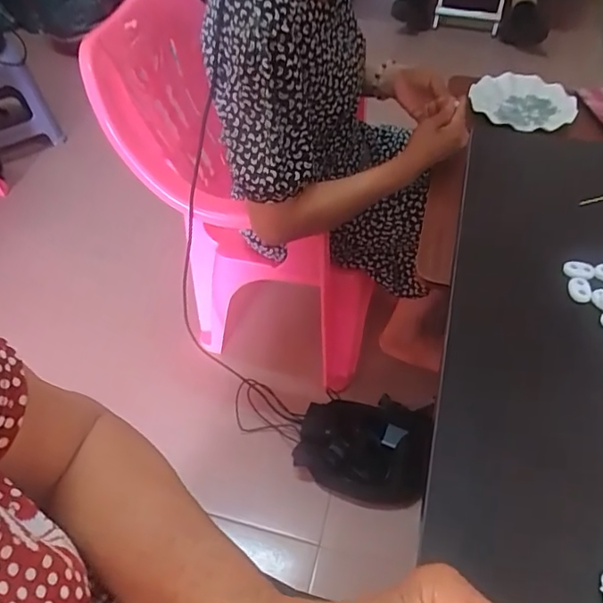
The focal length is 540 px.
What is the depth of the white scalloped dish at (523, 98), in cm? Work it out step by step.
Edges: (467, 96), (578, 109)
True span ≈ 21.1 cm
Apparent span = sqrt((578 - 467)^2 + (109 - 96)^2) = 112 px
Distance = focal length * true span / apparent span = 540 * 21.1 / 112 = 101.7 cm
